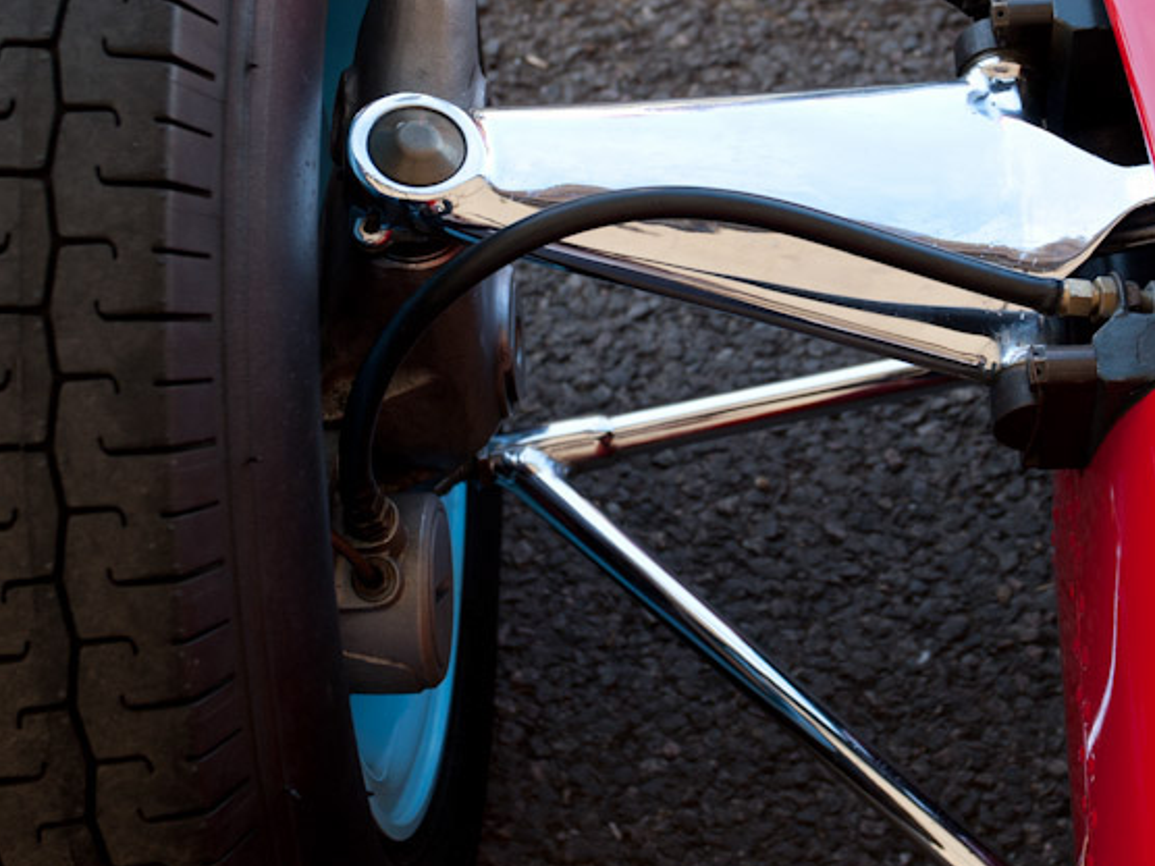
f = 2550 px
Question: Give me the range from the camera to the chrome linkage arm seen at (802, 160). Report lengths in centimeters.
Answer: The chrome linkage arm seen at (802, 160) has a depth from the camera of 99.0 cm.

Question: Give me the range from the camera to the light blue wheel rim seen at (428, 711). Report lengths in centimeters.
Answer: The light blue wheel rim seen at (428, 711) has a depth from the camera of 111.1 cm.

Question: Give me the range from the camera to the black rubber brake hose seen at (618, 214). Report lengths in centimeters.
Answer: The black rubber brake hose seen at (618, 214) has a depth from the camera of 92.1 cm.

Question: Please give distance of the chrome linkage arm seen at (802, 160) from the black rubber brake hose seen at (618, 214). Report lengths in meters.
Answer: Straight-line distance, the chrome linkage arm seen at (802, 160) to the black rubber brake hose seen at (618, 214): 0.099 m.

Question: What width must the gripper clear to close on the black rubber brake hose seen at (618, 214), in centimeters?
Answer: Measured across, the black rubber brake hose seen at (618, 214) comes to 1.0 cm.

